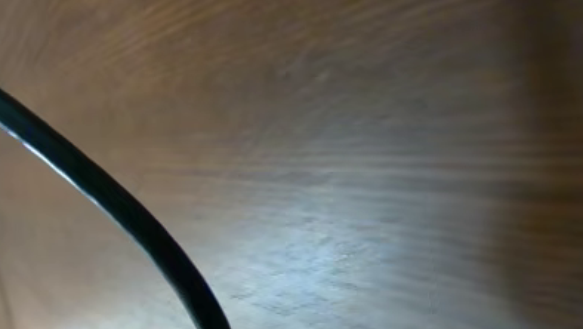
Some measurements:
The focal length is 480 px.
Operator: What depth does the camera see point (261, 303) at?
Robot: Approx. 14.9 cm.
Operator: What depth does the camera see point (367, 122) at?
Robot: Approx. 10.1 cm.
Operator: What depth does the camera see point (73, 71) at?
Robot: Approx. 22.1 cm.
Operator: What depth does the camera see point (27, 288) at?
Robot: Approx. 51.8 cm.
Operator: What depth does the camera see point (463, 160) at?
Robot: Approx. 8.8 cm.
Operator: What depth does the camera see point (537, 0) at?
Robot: Approx. 7.4 cm.
